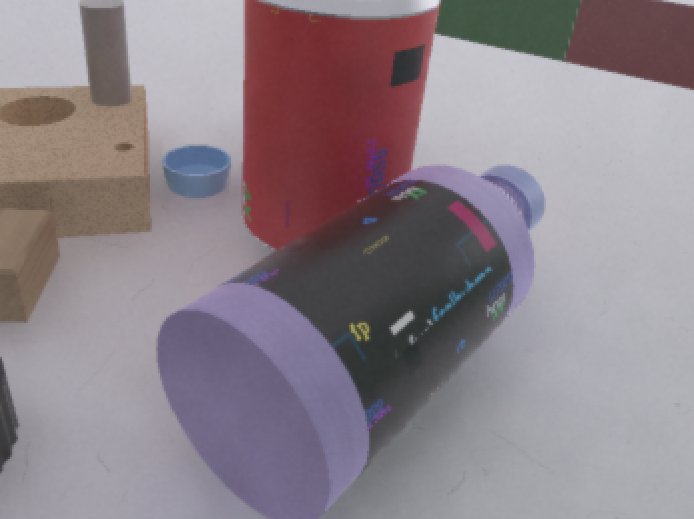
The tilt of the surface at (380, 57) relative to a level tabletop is 90 deg.
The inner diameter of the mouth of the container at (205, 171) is 3.0 cm.
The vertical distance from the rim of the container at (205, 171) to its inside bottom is 1.0 cm.
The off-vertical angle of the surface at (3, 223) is 90 deg.
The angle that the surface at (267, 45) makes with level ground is 90 deg.
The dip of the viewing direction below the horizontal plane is 36 deg.
